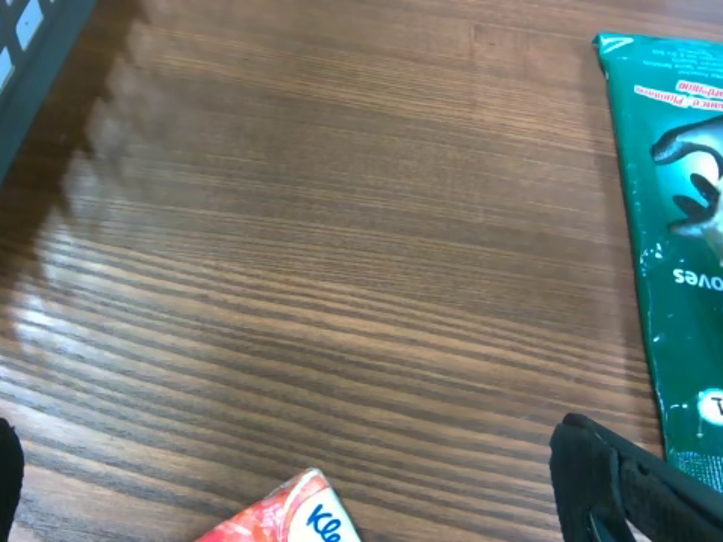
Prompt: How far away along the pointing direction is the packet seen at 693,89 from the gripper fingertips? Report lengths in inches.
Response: 9.7 in.

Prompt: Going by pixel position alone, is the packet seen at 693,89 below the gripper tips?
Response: No.

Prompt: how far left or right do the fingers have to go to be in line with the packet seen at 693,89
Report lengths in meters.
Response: Just about 0.243 m right.

